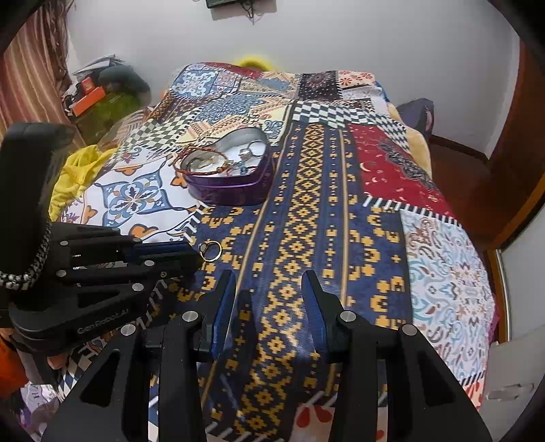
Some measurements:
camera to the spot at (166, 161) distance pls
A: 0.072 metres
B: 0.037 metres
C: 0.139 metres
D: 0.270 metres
D: 0.270 metres
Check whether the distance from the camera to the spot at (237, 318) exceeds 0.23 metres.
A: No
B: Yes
A: No
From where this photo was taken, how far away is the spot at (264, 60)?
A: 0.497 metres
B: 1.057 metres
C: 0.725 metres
B: 1.057 metres
